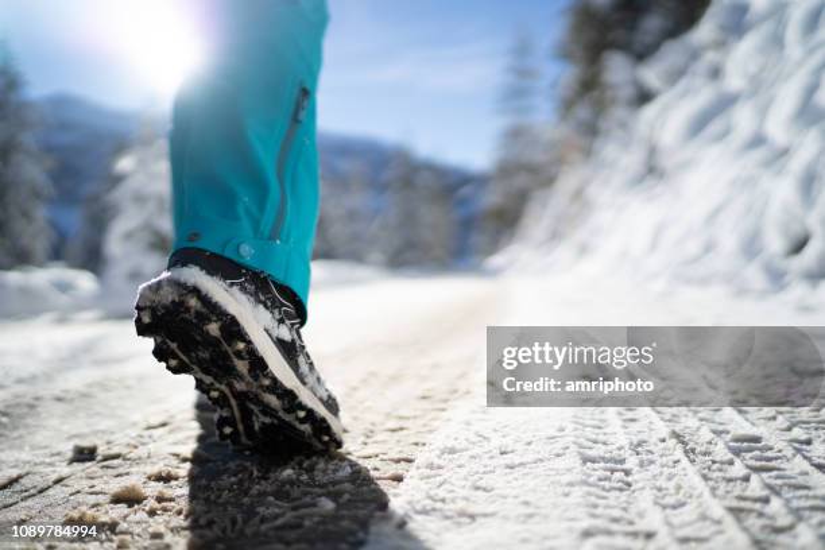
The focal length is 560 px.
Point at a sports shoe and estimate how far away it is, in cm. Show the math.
Pixel: (240, 351)
Edge pixels: (167, 270), (326, 448)
Span in the image = sqrt((326 - 167)^2 + (448 - 270)^2) = 239 px
Physical span: about 23.4 cm
Distance = focal length * physical span / span in the image = 560 * 23.4 / 239 = 54.8 cm
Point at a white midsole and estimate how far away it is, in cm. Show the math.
Pixel: (252, 334)
Edge pixels: (188, 267), (341, 437)
Span in the image = sqrt((341 - 188)^2 + (437 - 267)^2) = 229 px
Physical span: about 22.1 cm
Distance = focal length * physical span / span in the image = 560 * 22.1 / 229 = 54.0 cm
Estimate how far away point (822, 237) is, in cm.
80.5
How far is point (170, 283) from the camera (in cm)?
52.9
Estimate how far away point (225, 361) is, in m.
0.540
